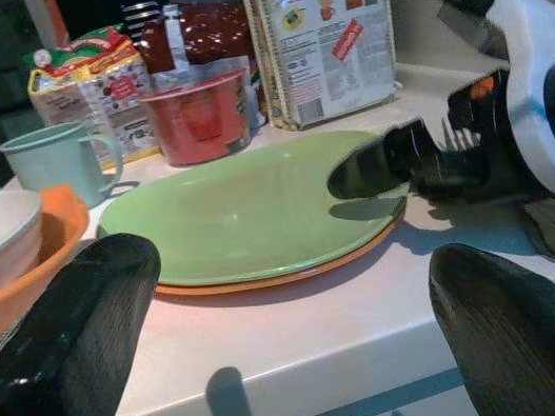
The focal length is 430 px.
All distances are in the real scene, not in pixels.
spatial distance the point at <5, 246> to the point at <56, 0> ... 55.8 cm
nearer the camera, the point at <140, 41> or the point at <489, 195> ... the point at <489, 195>
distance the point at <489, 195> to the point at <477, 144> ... 2.5 cm
